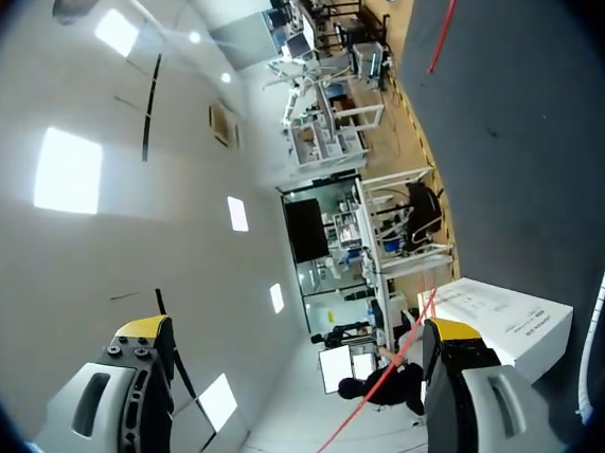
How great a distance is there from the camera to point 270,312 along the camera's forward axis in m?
4.213

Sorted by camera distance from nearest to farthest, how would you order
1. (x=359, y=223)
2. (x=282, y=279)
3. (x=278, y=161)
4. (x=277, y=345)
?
(x=359, y=223) < (x=277, y=345) < (x=278, y=161) < (x=282, y=279)

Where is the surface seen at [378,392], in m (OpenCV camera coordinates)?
(0.615, 1.326, 1.348)

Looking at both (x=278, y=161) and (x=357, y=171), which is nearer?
(x=278, y=161)

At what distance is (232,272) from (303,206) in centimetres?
165.7

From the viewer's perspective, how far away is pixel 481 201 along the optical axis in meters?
0.265

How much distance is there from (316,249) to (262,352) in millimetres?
2401

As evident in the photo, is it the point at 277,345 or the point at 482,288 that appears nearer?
the point at 482,288

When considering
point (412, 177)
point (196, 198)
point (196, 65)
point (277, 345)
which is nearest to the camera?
point (412, 177)

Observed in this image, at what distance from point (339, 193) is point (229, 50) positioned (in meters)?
4.846

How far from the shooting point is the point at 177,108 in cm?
238.5

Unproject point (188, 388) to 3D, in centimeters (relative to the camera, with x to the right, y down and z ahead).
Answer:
(-111.8, 160.8, 154.9)

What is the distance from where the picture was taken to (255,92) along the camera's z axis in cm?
481.8

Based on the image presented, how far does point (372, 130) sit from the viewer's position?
343.7 cm

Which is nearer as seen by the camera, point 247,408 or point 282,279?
point 247,408

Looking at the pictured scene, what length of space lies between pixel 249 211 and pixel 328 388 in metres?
3.452

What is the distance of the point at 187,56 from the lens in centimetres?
258.0

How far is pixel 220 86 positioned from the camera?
3.830m

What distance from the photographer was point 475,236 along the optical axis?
30.1 cm

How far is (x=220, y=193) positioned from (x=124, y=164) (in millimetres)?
1876

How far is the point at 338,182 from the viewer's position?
590.4cm

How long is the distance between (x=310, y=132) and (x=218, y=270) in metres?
3.265

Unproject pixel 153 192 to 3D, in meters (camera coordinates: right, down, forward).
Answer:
(-1.505, -0.346, 1.873)
